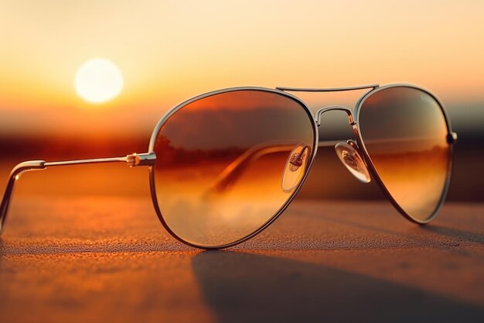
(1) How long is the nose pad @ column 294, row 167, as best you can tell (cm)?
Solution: 1.6
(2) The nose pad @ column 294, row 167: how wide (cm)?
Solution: 0.7
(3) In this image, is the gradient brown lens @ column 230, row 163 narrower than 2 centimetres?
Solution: no
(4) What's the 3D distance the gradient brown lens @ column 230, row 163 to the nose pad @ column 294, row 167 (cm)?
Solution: 2.3
